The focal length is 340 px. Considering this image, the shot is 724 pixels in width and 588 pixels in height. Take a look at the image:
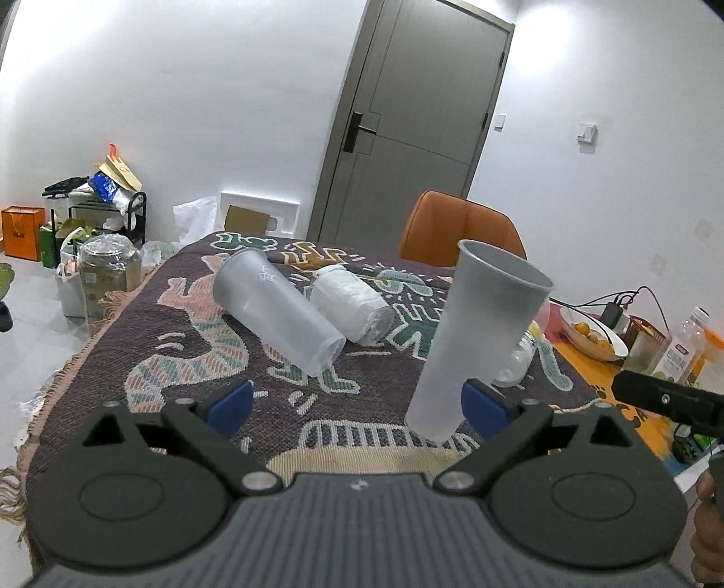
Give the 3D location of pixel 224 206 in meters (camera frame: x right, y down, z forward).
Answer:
(-0.734, -0.525, 1.693)

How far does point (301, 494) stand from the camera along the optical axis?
2.18 inches

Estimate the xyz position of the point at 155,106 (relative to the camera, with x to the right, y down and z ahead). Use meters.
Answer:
(-1.095, -1.057, 1.350)

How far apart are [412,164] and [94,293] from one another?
5.660 feet

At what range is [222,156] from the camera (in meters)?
1.577

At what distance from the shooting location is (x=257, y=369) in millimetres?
328

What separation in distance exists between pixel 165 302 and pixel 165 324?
1.66 inches

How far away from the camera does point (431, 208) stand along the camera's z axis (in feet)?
3.114

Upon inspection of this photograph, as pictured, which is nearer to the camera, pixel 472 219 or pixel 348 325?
pixel 348 325

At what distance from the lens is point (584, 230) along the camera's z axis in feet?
3.374

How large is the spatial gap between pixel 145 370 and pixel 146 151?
70.11 inches

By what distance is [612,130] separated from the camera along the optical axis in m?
0.852

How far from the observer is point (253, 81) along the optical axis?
1.408 meters

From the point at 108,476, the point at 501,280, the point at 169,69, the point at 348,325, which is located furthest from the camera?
the point at 169,69

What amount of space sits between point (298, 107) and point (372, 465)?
174.0 centimetres

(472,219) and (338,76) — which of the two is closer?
(472,219)

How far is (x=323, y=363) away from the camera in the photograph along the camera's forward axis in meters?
0.342

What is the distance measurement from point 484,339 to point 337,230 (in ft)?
5.688

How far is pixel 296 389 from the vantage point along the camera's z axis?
1.044 ft

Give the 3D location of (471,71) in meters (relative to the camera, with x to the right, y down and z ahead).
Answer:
(0.658, -1.339, 1.534)

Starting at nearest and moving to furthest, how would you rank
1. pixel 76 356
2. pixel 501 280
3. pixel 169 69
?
pixel 501 280, pixel 76 356, pixel 169 69

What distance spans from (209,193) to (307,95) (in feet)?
2.459

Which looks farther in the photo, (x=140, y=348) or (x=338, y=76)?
(x=338, y=76)
